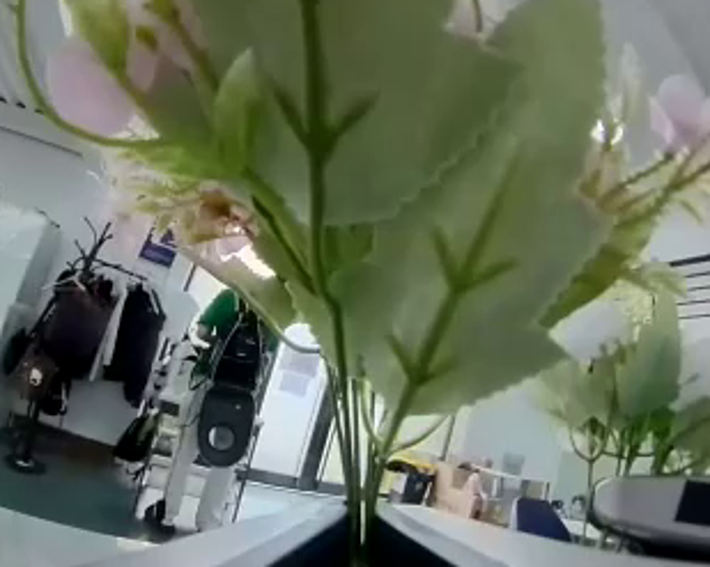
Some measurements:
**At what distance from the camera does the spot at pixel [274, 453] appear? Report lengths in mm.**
Somewhere near 3322 mm.

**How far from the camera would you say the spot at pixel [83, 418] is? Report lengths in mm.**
Approximately 2170 mm.

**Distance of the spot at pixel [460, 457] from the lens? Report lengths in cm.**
It's 388.6 cm away.

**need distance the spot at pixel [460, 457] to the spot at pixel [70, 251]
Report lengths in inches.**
Close to 186.4 in.

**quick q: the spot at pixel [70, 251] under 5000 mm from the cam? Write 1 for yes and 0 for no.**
1

